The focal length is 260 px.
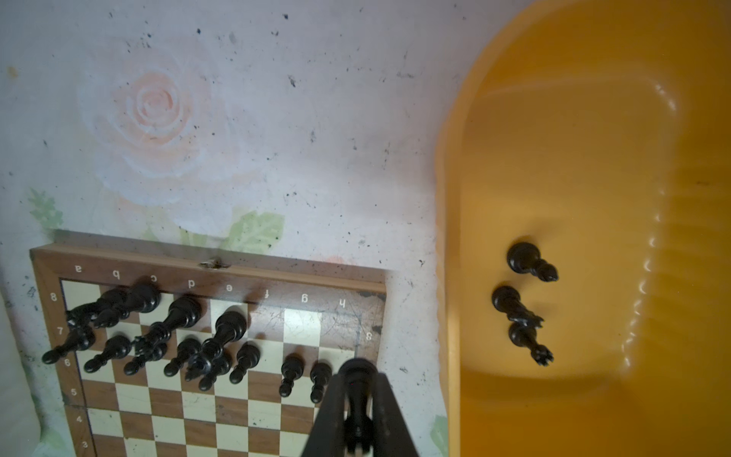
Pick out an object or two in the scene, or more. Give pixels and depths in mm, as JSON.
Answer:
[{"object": "board", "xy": [222, 272], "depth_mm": 171}, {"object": "yellow tray", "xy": [594, 118], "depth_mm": 150}]

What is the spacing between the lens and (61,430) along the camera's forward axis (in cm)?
23.0

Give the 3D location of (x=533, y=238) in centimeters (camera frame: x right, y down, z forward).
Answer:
(11.6, -0.2, 16.9)

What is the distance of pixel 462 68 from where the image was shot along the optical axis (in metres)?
0.15

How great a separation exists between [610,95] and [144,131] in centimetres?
28.0

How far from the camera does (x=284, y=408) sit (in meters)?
0.20

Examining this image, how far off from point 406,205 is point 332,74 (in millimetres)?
86

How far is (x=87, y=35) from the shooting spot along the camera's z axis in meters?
0.15

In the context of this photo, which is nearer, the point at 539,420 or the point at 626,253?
the point at 626,253

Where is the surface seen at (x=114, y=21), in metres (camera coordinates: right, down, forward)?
(-0.140, -0.119, 0.148)

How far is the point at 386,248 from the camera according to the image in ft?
0.58

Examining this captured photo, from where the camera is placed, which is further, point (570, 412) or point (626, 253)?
point (570, 412)

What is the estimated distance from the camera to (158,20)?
0.15 meters

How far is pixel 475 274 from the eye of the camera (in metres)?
0.18

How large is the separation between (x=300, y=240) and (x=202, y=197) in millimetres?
70

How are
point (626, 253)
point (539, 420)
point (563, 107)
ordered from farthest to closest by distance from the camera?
point (539, 420) → point (626, 253) → point (563, 107)

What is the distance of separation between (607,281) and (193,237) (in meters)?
0.29

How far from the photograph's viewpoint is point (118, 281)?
6.81 inches
